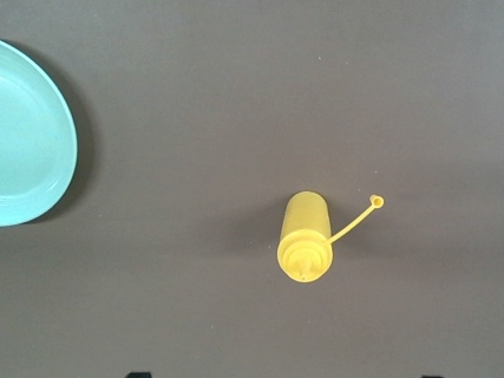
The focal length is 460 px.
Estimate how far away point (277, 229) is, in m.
0.530
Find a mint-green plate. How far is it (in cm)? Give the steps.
Position in the image: (6, 123)
Edges: (8, 45), (8, 225)
Apparent size = 225 - 45 = 180 px
True size: about 18.8 cm
Depth = focal length * true size / apparent size = 460 * 18.8 / 180 = 48.0 cm
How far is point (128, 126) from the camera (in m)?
0.491
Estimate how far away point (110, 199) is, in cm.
51.5
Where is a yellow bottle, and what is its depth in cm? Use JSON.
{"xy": [306, 252], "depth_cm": 37.8}
